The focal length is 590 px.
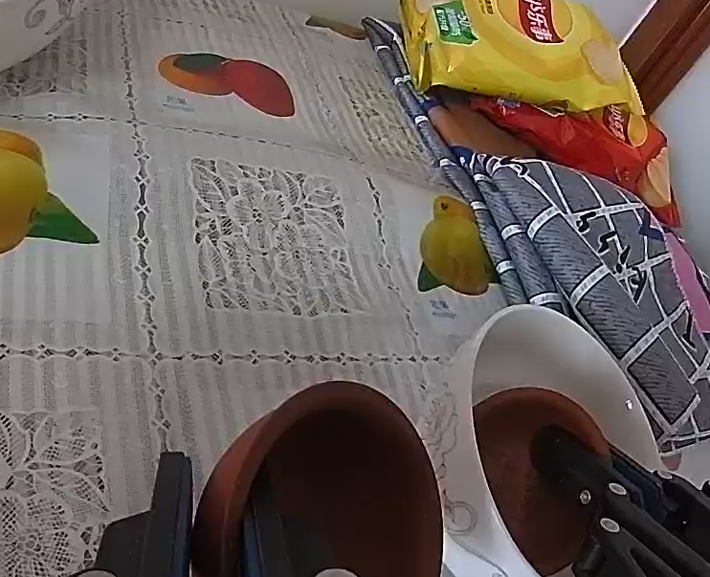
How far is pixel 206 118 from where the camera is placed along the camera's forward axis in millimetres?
291

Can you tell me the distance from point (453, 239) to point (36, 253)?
0.723 ft

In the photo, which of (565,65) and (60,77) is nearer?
(60,77)

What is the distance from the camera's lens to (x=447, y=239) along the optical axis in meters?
0.330

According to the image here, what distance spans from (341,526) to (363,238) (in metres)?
0.182

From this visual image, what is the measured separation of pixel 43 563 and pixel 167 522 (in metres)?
0.095

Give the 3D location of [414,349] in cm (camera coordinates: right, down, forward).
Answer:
(2.8, 2.8, 27.2)

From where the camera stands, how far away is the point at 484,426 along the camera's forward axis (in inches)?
8.24

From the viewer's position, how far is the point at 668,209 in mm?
450

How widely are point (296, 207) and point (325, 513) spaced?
0.171 metres

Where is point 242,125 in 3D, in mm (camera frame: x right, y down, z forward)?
(-57, -87, 300)

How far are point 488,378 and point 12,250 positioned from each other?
0.632 ft

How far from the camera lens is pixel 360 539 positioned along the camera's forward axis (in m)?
0.135

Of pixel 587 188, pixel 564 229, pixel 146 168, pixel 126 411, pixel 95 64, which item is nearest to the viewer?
pixel 126 411

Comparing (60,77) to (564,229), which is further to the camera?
(564,229)

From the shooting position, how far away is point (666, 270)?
15.53 inches

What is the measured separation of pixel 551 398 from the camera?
21.3 centimetres

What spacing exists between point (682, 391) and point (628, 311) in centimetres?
5.0

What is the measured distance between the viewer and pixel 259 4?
407mm

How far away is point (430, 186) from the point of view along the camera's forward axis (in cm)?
35.2

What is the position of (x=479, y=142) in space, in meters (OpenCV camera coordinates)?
(0.091, -0.102, 0.403)

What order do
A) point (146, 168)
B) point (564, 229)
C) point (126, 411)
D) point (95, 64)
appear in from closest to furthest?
point (126, 411) → point (146, 168) → point (95, 64) → point (564, 229)

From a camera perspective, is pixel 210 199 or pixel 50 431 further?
pixel 210 199
